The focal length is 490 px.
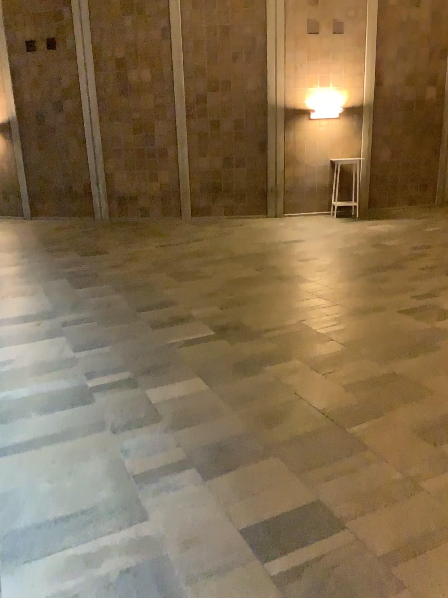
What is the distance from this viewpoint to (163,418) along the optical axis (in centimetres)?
294

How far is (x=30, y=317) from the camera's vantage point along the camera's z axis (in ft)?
15.7

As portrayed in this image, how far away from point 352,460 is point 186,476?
83 centimetres

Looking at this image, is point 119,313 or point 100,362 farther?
point 119,313

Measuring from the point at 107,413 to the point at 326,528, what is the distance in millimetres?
1503

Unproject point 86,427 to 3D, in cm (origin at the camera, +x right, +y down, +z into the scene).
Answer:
(-79, 78, 286)

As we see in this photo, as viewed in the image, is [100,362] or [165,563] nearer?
[165,563]

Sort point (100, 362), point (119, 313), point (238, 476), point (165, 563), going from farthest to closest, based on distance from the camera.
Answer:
point (119, 313) > point (100, 362) > point (238, 476) > point (165, 563)

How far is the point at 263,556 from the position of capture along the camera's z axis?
1.92m

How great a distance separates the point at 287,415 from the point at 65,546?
1.40 meters

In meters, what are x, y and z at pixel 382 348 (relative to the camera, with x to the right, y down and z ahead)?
(1.24, 0.43, 3.84)

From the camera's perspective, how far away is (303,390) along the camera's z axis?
3.22 metres

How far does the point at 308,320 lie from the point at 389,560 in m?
2.72

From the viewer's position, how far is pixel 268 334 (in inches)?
165

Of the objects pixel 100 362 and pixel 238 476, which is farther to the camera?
pixel 100 362

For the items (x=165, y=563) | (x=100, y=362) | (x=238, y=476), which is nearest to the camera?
(x=165, y=563)

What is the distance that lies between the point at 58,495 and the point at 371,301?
358cm

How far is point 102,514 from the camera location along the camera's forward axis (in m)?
2.17

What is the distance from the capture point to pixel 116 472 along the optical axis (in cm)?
245

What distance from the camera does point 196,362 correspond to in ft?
12.2

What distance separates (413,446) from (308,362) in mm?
1167

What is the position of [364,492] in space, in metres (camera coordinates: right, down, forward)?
(0.64, 0.91, 2.25)

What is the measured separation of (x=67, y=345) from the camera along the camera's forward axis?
13.4ft
